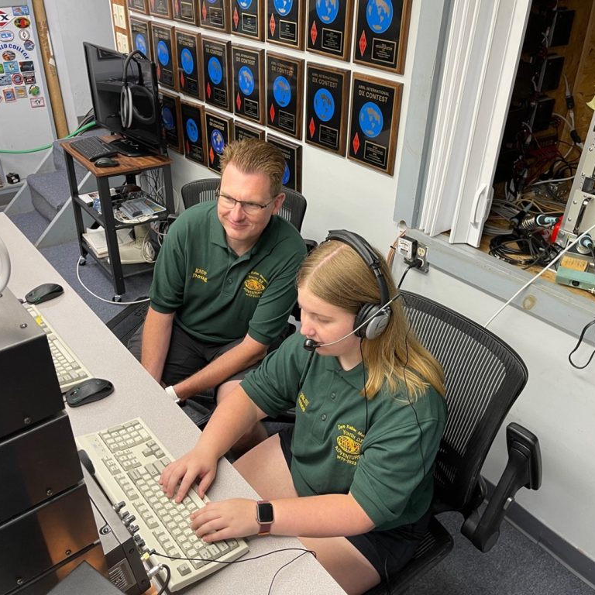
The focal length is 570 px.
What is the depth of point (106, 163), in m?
2.783
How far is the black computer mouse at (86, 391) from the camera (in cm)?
128.4
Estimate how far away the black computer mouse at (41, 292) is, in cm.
162.9
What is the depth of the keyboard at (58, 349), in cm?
136.3
